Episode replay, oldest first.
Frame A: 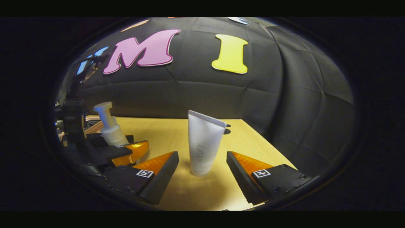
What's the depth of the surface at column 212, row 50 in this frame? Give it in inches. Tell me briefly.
Approximately 11.6 inches.
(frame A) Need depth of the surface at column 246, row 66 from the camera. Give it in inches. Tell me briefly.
I'd estimate 13.7 inches.
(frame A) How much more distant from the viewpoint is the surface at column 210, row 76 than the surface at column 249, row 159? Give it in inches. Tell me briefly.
Approximately 10.3 inches.
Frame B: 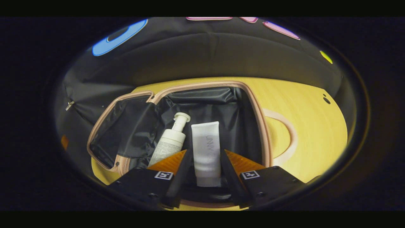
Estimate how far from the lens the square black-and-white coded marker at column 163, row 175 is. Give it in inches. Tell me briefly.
The depth is 2.6 inches.
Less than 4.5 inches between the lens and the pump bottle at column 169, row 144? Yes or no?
no
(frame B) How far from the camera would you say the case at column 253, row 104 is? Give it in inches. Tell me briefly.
Roughly 6.2 inches.
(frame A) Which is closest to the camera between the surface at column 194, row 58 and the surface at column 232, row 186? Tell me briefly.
The surface at column 232, row 186 is the nearer one.
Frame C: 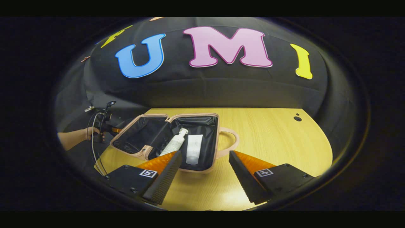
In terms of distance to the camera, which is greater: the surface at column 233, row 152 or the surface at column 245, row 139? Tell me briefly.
It would be the surface at column 245, row 139.
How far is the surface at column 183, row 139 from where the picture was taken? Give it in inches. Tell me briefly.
Around 14.3 inches.
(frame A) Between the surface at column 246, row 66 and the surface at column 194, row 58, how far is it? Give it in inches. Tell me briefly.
approx 9.9 inches
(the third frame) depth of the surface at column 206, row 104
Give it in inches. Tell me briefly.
It's 21.7 inches away.
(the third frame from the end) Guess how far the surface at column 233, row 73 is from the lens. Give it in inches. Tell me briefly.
Roughly 14.6 inches from the viewpoint.
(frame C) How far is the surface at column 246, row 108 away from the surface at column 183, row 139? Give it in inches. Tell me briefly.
They're about 16.2 inches apart.
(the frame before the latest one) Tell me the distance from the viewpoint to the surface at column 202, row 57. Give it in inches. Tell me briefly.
It's 9.7 inches away.
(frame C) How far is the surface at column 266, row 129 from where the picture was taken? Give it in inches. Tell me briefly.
Maybe 14.9 inches.
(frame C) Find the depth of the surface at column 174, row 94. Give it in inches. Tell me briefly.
The camera is 19.9 inches from the surface at column 174, row 94.
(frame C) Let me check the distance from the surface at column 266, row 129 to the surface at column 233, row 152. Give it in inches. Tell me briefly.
roughly 13.9 inches
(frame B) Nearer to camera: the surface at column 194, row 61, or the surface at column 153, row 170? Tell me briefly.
The surface at column 153, row 170, it seems.
